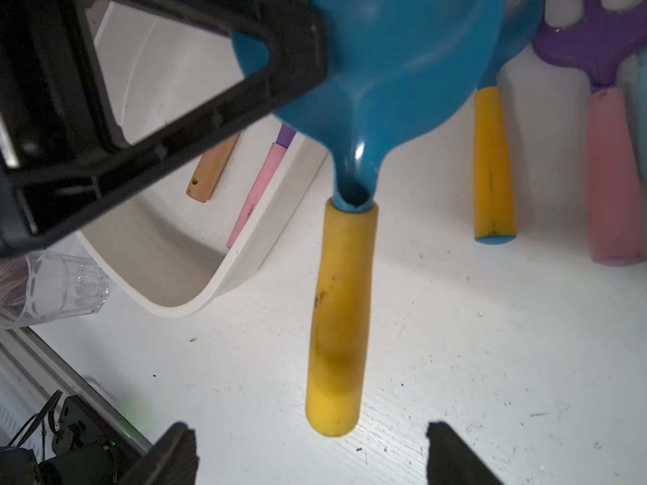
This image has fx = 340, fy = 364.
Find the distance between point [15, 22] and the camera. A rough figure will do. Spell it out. six centimetres
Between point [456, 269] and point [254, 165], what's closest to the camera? point [456, 269]
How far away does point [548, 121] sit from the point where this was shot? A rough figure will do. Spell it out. twenty-five centimetres
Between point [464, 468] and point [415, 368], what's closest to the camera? point [464, 468]
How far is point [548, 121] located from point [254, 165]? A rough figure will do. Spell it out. twenty-four centimetres
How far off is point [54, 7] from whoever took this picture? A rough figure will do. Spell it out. six centimetres
